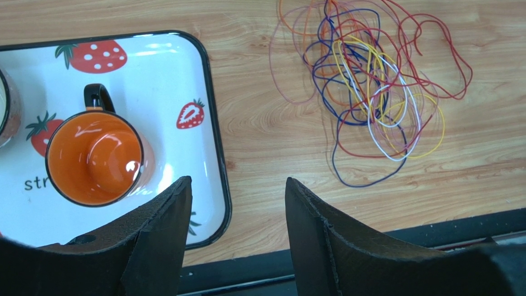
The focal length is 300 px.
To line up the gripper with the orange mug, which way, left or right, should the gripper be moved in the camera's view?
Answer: left
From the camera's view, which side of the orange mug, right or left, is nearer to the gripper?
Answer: right
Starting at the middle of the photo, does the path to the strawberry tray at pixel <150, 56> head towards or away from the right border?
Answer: away from
